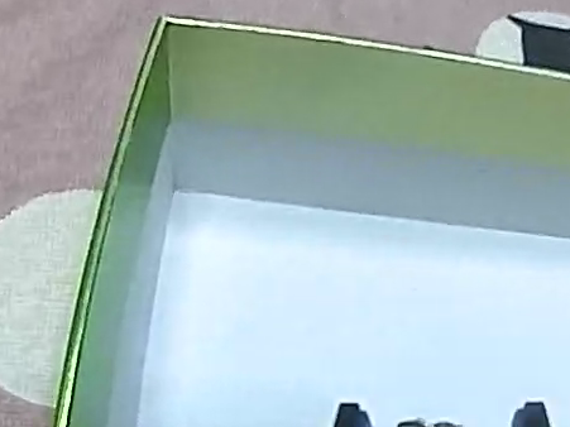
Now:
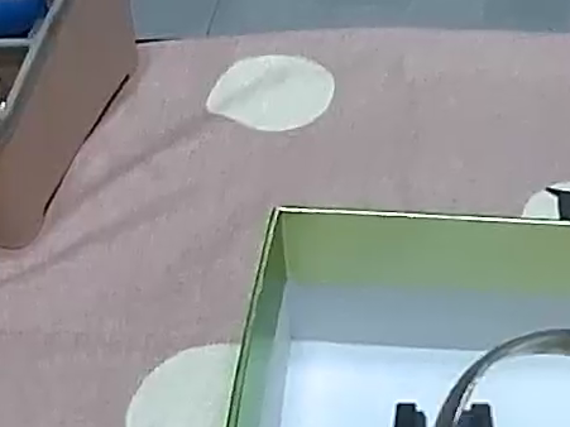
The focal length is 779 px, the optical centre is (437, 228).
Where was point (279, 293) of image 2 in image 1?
[161, 134]
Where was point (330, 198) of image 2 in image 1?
[239, 7]
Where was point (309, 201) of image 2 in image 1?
[210, 9]
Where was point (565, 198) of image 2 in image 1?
[530, 32]
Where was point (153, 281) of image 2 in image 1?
[6, 101]
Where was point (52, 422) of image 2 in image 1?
out of view
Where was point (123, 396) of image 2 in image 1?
out of view
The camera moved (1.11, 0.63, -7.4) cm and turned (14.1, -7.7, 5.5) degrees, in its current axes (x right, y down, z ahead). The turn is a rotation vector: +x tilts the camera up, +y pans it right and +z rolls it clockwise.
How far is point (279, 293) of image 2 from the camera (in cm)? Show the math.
Match in image 1: (161, 134)
Lens distortion: too large to triangulate
Depth by eye ≈ 26.0 cm
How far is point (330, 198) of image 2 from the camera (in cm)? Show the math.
Match in image 1: (239, 7)
Lens distortion: too large to triangulate
Depth by eye ≈ 36.6 cm
